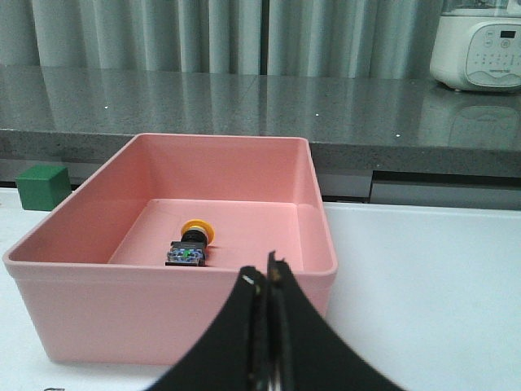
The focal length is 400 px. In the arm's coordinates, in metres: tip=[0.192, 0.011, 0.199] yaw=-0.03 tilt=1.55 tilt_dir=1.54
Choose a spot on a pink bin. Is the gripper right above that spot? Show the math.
Pink bin: pixel (103, 299)
Where the gripper would land: below the picture
Error right in the picture ≈ -0.117 m
Error up in the picture ≈ 0.144 m
Picture right, in the arm's axes = (cos(yaw), sin(yaw)) = (cos(-0.03), sin(-0.03)) = (1.000, -0.030)
Picture up, in the arm's axes = (-sin(yaw), cos(yaw)) = (0.030, 1.000)
Move = error right * picture right + error up * picture up = -0.117 * (1.000, -0.030) + 0.144 * (0.030, 1.000) = (-0.113, 0.148) m
Target = tip + move = (0.192, 0.011) + (-0.113, 0.148) = (0.079, 0.159) m
Length of the move = sqrt((-0.113)^2 + 0.148^2) = 0.186 m
Lined up (within 0.02 m)? 0.186 >= 0.02, so no
